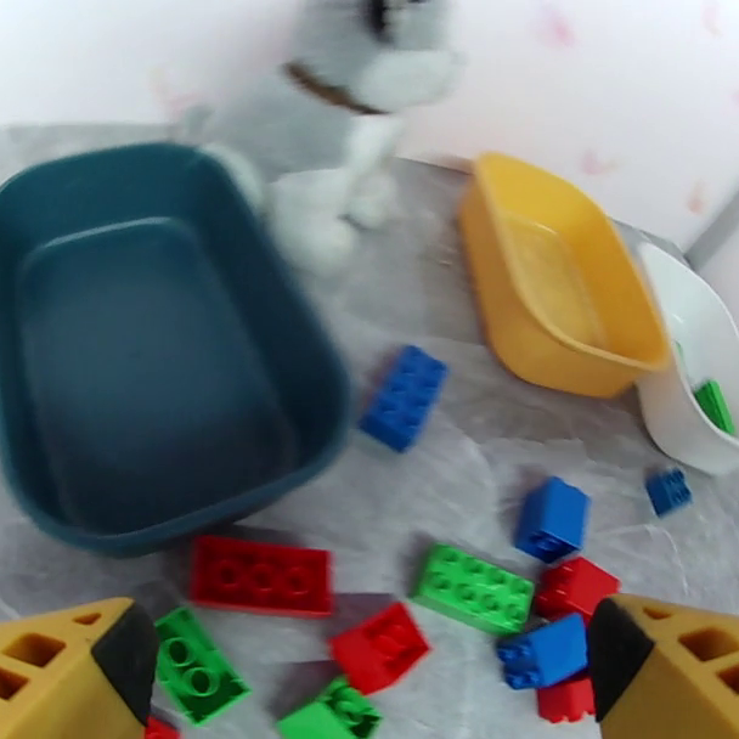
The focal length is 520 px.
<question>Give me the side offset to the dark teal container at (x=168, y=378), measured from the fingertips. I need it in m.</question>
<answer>Approximately 0.117 m left.</answer>
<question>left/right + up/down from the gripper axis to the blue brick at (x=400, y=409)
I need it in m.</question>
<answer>Shift 0.013 m right and 0.066 m down.</answer>
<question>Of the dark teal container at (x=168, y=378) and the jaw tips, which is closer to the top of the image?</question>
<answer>The dark teal container at (x=168, y=378) is closer to the top edge than the jaw tips.</answer>
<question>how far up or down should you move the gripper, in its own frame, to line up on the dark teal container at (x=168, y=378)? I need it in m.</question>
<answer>Move the gripper 0.039 m down.</answer>
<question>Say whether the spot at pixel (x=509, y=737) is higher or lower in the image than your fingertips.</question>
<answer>In the image, the spot at pixel (x=509, y=737) appears lower than the fingertips.</answer>
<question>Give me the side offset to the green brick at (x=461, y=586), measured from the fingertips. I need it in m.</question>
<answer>Approximately 0.043 m right.</answer>
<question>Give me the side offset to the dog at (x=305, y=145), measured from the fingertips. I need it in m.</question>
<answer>Approximately 0.044 m left.</answer>
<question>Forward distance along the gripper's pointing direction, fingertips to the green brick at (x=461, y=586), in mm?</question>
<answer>Close to 112 mm.</answer>
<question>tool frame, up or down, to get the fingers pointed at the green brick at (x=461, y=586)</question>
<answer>Shift down.</answer>
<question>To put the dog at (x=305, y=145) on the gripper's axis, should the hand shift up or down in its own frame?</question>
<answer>Move the gripper up.</answer>
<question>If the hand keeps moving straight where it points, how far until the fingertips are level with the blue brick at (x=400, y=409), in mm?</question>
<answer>198 mm ahead.</answer>
